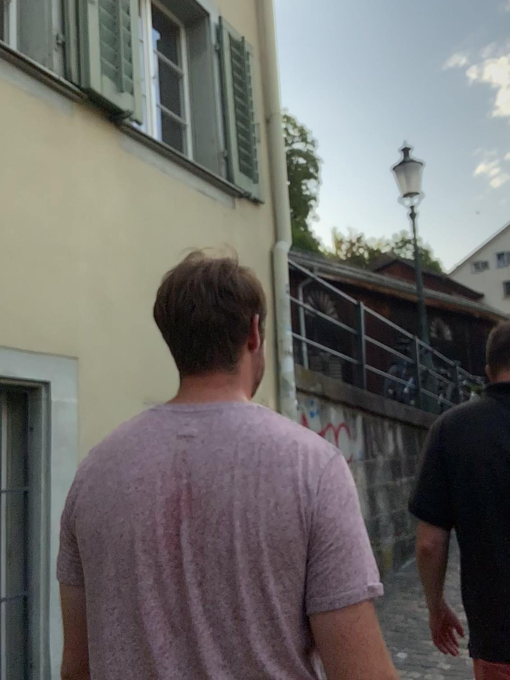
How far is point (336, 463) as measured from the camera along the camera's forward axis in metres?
1.11

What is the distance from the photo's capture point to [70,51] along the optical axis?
11.2 feet

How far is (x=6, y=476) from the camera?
10.2ft

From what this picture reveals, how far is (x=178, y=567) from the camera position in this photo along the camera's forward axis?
1019 mm

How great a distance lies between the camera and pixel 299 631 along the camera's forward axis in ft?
3.36

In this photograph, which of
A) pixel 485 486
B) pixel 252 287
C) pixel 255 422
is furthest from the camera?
pixel 485 486

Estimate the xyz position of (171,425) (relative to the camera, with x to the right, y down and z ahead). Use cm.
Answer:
(-13, 13, 110)

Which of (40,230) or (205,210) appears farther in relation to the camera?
(205,210)

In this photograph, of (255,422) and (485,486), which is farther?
(485,486)

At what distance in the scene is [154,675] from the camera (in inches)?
39.3

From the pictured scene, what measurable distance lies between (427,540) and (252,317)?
3.45ft

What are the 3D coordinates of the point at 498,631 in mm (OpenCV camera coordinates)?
(585, 701, 1756)

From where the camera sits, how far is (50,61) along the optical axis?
341 centimetres

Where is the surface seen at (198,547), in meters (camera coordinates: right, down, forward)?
(-0.08, 0.29, 1.00)

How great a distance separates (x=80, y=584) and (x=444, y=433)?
1.16 metres

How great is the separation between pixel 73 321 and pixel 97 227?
0.53 m

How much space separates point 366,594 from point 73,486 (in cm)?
47

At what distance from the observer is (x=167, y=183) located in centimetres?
415

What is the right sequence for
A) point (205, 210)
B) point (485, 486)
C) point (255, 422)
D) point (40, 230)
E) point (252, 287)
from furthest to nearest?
1. point (205, 210)
2. point (40, 230)
3. point (485, 486)
4. point (252, 287)
5. point (255, 422)

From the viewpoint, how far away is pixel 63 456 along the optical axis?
3061 millimetres

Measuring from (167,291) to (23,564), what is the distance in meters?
2.34

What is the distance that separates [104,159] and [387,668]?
10.1ft

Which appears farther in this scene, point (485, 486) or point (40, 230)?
point (40, 230)
